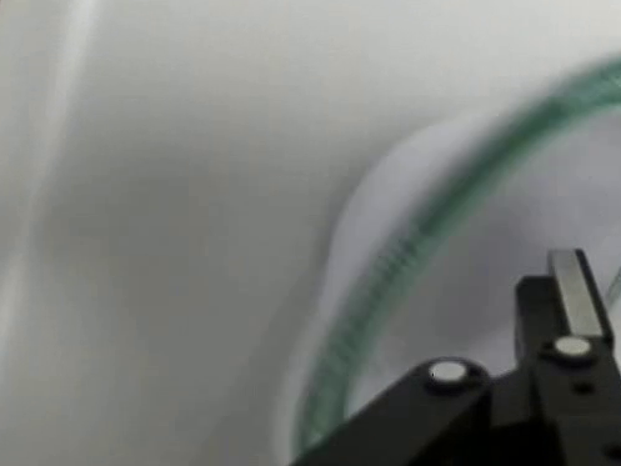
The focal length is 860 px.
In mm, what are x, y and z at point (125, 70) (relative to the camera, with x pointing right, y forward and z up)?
(-38, 191, 35)

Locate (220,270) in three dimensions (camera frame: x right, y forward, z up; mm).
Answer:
(-23, 233, -10)

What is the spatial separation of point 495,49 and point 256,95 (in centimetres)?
9.5

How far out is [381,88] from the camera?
24.4cm

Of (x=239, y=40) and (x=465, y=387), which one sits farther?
(x=239, y=40)

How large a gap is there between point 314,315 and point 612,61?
0.163 m

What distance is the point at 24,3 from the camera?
0.195 meters

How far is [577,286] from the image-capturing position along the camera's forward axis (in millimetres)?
149

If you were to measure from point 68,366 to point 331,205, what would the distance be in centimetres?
8.2

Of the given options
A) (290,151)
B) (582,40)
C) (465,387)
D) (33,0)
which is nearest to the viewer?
(465,387)

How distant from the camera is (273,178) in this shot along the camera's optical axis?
0.757ft

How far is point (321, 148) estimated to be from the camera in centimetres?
23.8

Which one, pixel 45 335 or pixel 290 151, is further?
pixel 290 151

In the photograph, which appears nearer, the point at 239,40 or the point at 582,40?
the point at 239,40

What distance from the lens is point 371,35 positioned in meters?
0.233

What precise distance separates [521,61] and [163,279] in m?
0.143

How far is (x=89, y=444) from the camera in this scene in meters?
0.230

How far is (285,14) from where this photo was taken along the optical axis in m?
0.211

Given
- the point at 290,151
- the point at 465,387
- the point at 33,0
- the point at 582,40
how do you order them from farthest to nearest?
the point at 582,40 → the point at 290,151 → the point at 33,0 → the point at 465,387

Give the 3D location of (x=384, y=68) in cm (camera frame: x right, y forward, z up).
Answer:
(2.1, 24.1, 4.7)

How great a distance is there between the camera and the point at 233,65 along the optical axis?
0.207 meters

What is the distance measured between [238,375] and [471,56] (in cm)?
12.0
